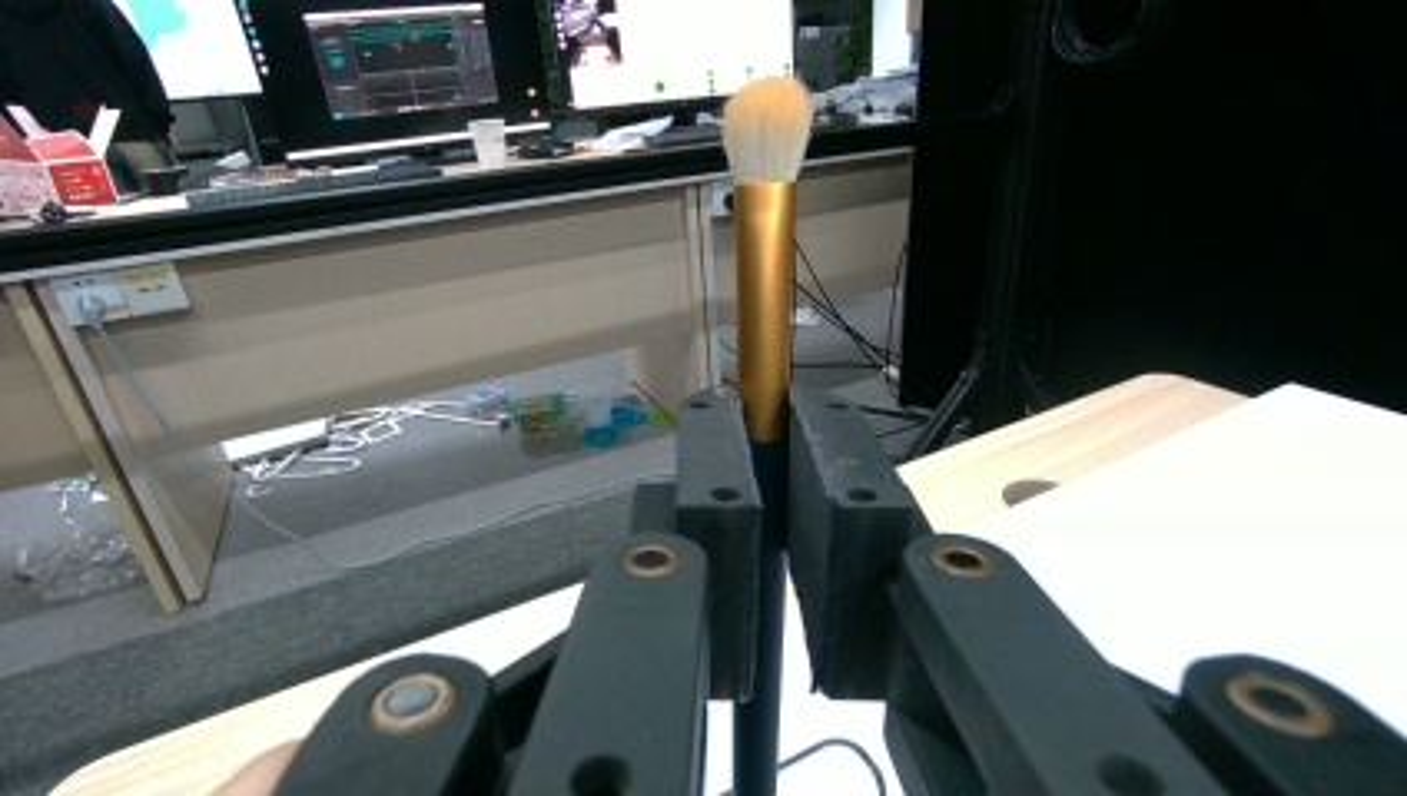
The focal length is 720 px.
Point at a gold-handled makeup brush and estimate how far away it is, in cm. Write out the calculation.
Pixel: (768, 107)
Edge pixels: (768, 77), (768, 439)
Size in pixels = 439 - 77 = 362 px
Actual size ~ 5.2 cm
Distance = focal length * actual size / size in pixels = 720 * 5.2 / 362 = 10.3 cm
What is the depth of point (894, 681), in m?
0.077
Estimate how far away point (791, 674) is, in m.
0.334
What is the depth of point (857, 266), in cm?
180.1
